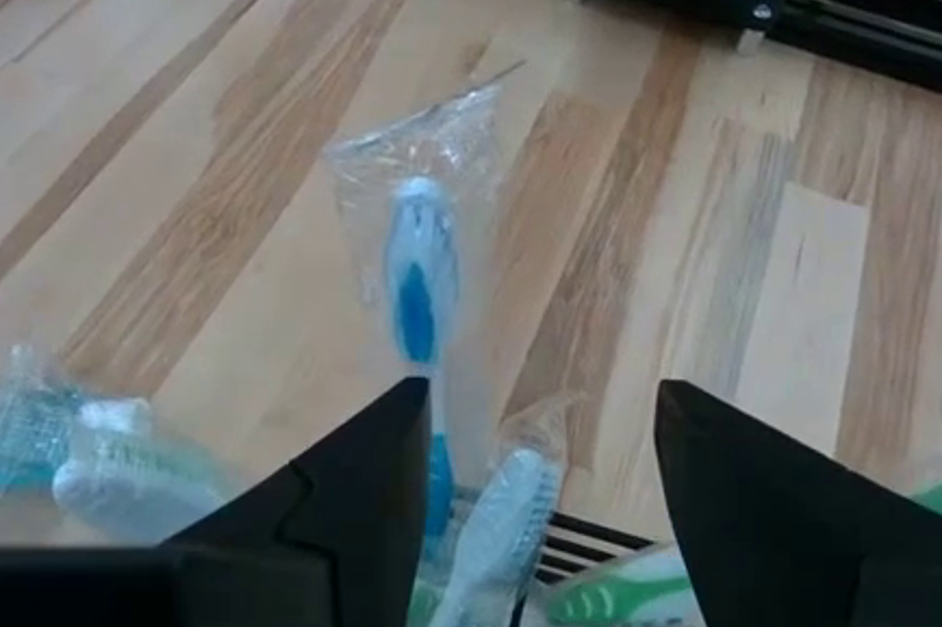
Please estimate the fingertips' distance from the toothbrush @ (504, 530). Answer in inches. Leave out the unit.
2.2
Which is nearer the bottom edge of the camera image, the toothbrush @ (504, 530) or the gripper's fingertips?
the toothbrush @ (504, 530)
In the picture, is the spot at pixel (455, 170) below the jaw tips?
no
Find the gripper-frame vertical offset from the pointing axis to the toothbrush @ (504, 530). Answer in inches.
1.9 down
